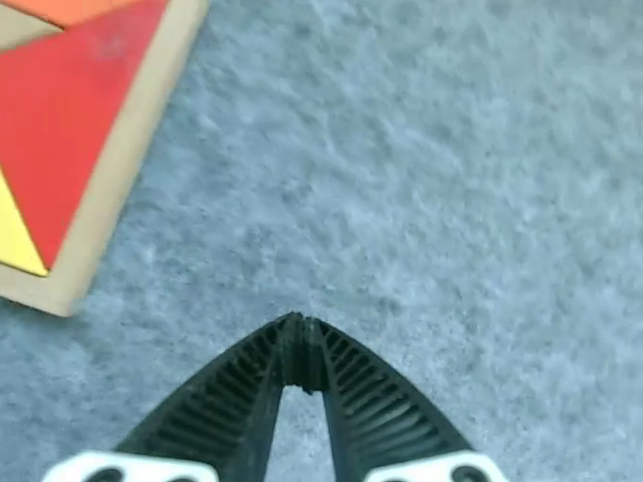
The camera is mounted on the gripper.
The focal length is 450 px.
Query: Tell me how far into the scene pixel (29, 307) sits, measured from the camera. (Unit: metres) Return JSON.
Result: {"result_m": 0.145}
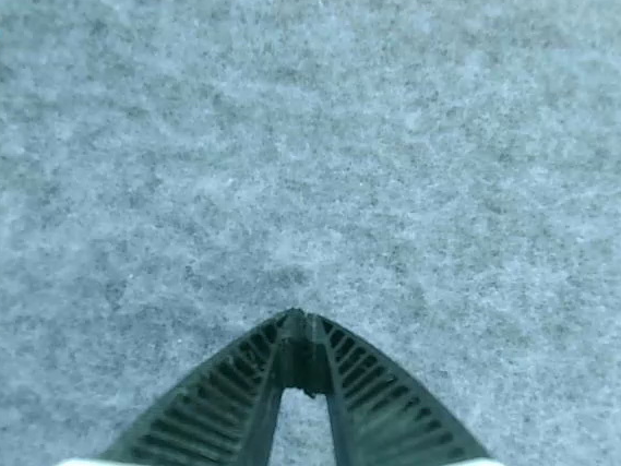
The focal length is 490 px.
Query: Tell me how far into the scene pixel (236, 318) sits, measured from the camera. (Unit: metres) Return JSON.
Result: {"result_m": 0.139}
